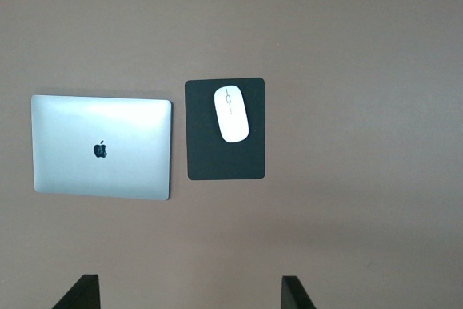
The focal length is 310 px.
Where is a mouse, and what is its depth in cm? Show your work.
Pixel: (229, 102)
Edge pixels: (226, 86), (237, 141)
Apparent span = sqrt((237 - 226)**2 + (141 - 86)**2) = 56 px
True span ~ 11.4 cm
Depth = focal length * true span / apparent span = 310 * 11.4 / 56 = 63.1 cm
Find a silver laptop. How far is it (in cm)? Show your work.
Pixel: (99, 146)
Edge pixels: (33, 145), (169, 150)
Apparent span = sqrt((169 - 33)**2 + (150 - 145)**2) = 136 px
True span ~ 30.5 cm
Depth = focal length * true span / apparent span = 310 * 30.5 / 136 = 69.5 cm
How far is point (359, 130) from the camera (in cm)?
63.5
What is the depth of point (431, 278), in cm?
66.9
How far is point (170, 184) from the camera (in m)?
0.675
